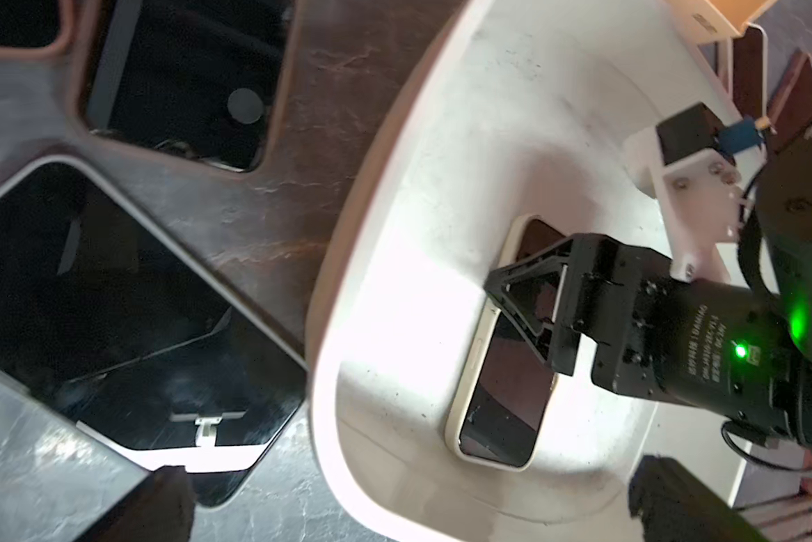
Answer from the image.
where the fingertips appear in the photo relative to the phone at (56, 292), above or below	below
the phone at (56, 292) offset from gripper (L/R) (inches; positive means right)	-5.6
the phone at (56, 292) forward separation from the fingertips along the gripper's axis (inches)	3.5
